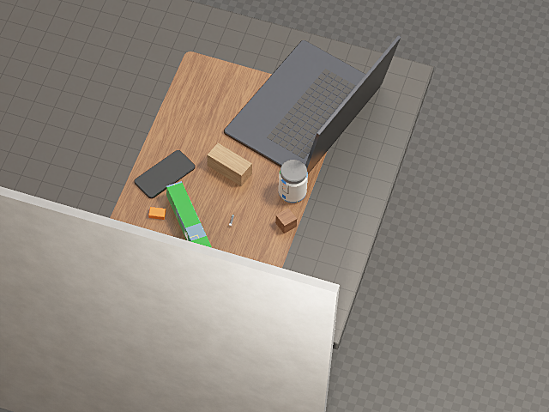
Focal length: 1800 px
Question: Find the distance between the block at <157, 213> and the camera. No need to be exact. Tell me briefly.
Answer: The block at <157, 213> sits 4.3 m from the camera.

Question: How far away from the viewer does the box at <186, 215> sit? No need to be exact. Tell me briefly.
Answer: The z-distance from the camera to the box at <186, 215> is 4.3 m.

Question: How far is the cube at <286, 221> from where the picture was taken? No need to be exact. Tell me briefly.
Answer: The camera sees the cube at <286, 221> at a depth of 4.3 m.

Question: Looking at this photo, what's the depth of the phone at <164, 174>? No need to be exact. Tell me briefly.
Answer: The range from the camera to the phone at <164, 174> is 4.4 m.

